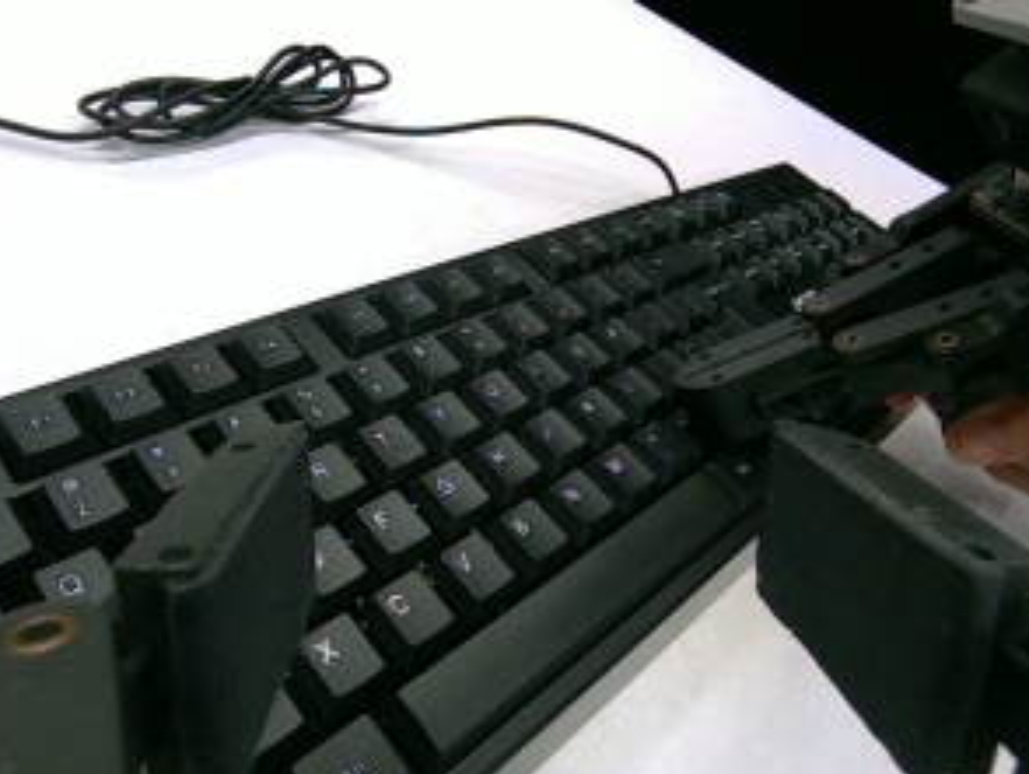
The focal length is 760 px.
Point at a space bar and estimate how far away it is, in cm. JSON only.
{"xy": [498, 670], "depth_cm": 15.9}
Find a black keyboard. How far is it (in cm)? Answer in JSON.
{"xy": [533, 509], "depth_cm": 18.8}
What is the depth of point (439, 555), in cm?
17.2
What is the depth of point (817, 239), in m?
0.342
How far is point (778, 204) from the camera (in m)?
0.361
